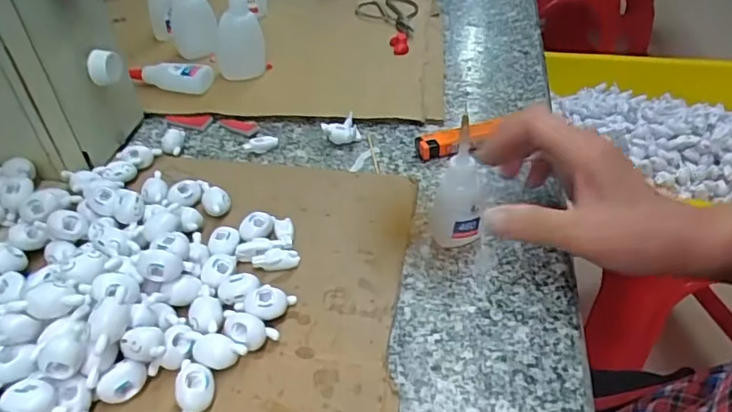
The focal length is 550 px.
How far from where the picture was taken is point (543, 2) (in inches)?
63.13

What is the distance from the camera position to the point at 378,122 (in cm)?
47.3

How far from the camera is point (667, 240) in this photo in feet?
0.97

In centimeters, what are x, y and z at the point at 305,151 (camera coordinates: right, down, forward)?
(-5.0, -4.5, 45.0)

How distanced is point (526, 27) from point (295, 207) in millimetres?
383

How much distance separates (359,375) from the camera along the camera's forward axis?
28.5cm

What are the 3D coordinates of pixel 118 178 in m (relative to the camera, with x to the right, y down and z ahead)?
(-0.183, -0.020, 0.404)

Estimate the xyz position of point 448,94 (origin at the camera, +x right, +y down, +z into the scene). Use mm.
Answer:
(78, -104, 510)

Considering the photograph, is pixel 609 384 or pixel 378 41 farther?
pixel 378 41

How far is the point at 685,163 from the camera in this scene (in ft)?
2.45

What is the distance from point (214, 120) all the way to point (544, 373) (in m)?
0.34

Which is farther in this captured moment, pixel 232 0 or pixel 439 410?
pixel 232 0

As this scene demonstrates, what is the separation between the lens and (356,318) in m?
0.31

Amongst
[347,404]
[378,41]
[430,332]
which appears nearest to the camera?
[347,404]

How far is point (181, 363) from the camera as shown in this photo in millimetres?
288

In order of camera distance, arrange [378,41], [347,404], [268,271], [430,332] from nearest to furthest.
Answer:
[347,404], [430,332], [268,271], [378,41]

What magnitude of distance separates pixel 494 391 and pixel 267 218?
0.584ft

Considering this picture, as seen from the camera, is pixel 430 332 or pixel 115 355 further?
pixel 430 332

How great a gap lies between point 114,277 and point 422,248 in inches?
7.31

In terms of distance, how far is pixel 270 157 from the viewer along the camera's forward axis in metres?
0.44

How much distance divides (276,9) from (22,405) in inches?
23.21

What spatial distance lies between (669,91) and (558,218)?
0.78 metres

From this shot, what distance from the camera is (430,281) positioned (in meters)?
0.34
